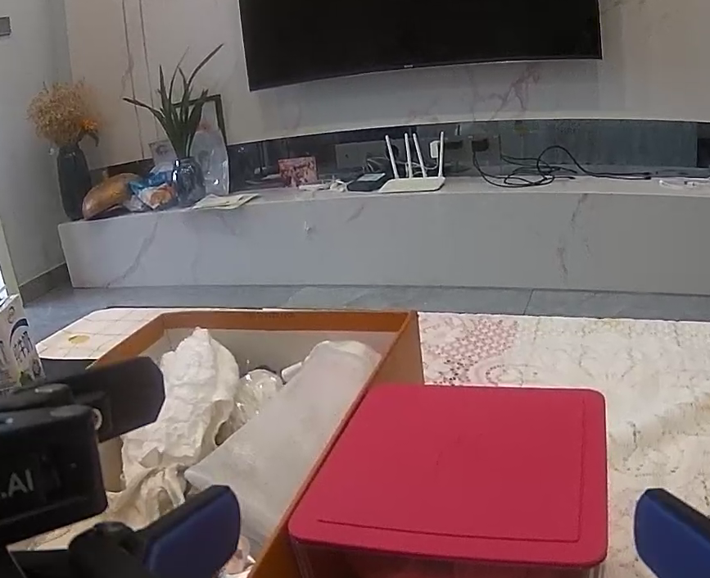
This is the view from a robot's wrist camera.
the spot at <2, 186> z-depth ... 8 feet
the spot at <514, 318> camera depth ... 2 feet
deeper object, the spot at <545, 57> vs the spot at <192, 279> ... the spot at <192, 279>
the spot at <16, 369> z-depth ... 2 feet
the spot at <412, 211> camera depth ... 6 feet
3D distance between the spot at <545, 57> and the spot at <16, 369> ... 5 feet
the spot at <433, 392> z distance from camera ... 1 foot
